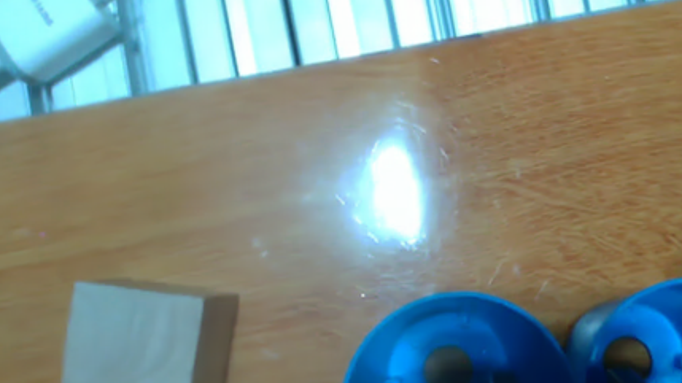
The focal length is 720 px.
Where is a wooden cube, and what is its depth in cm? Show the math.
Location: (151, 331)
Edge pixels: (65, 342), (226, 364)
Size in the image = sqrt((226 - 65)**2 + (364 - 342)**2) = 162 px
True size ~ 6.1 cm
Depth = focal length * true size / size in the image = 720 * 6.1 / 162 = 27.1 cm
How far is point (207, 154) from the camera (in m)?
0.319
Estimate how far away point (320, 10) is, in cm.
32.9
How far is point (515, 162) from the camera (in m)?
0.325
